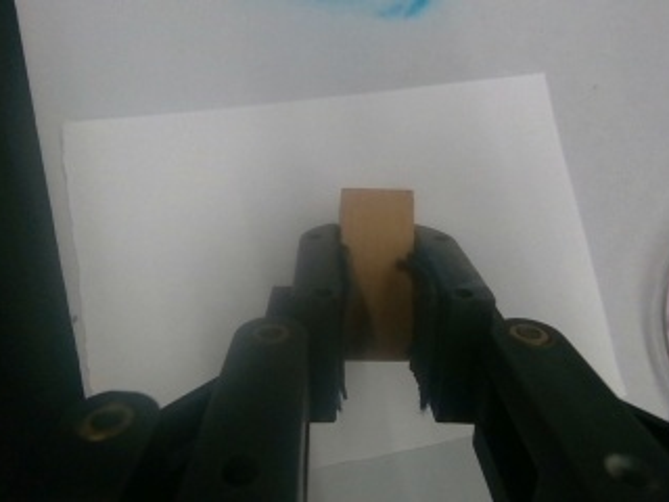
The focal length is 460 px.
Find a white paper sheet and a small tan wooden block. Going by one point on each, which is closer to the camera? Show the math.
White paper sheet: pixel (201, 187), depth ≈ 12.8 cm
Small tan wooden block: pixel (375, 210), depth ≈ 9.8 cm
Comparison: 9.8 < 12.8
Answer: small tan wooden block
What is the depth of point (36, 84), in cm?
12.6
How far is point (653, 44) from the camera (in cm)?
15.4
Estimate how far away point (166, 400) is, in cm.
11.9
